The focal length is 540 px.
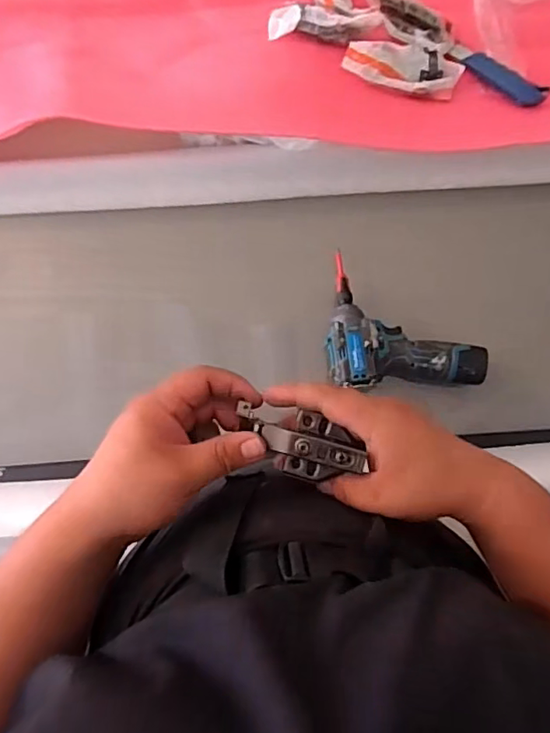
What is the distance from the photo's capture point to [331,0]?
2.429 ft

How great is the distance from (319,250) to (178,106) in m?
0.266

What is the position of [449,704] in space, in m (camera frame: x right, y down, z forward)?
(0.072, 0.140, 0.204)

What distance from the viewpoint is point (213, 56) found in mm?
798

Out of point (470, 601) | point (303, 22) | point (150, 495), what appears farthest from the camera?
point (303, 22)

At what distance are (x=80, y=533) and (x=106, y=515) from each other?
2.0cm

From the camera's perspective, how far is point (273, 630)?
0.256 meters

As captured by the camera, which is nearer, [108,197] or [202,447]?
[202,447]

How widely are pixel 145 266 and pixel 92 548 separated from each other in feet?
1.717

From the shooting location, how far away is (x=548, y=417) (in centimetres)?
74.7

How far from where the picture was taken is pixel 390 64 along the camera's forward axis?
2.449 feet

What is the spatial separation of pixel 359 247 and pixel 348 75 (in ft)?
0.704

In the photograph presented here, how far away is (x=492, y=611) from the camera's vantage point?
0.265m

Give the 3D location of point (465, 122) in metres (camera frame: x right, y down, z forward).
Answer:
(0.252, -0.314, 0.752)

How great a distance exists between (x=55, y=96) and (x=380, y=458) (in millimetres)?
716

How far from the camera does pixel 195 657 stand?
0.265 m

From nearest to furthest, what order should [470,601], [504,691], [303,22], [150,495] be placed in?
[504,691]
[470,601]
[150,495]
[303,22]

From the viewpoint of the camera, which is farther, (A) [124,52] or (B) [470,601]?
(A) [124,52]

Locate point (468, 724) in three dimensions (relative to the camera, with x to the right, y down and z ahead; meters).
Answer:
(0.078, 0.144, 0.196)

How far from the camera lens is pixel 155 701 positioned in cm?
23.5

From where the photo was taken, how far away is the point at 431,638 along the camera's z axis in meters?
0.237

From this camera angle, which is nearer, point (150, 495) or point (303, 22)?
point (150, 495)

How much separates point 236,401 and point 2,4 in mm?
779
